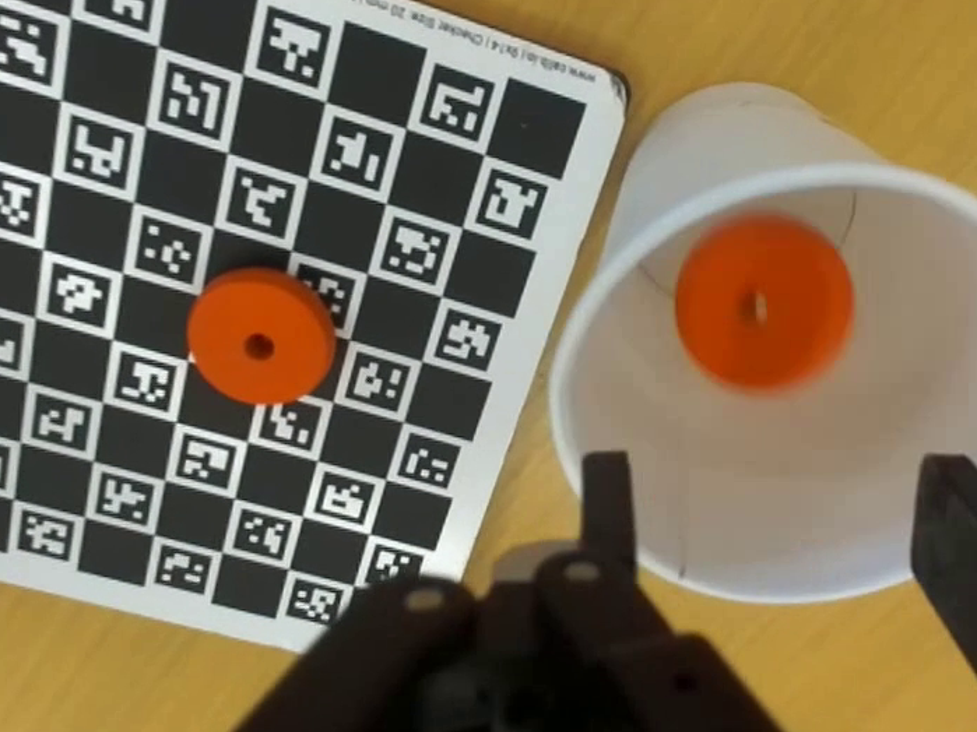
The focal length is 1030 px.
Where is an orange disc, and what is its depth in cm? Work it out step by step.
Pixel: (762, 359)
Endpoints: (675, 301), (853, 301)
Size in pixels = 853 - 675 = 178 px
Actual size: about 3.7 cm
Depth = focal length * actual size / size in pixels = 1030 * 3.7 / 178 = 21.4 cm
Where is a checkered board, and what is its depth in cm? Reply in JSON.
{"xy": [545, 275], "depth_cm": 26.7}
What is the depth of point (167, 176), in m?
0.25
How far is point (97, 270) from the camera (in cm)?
26.3
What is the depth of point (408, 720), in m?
0.10
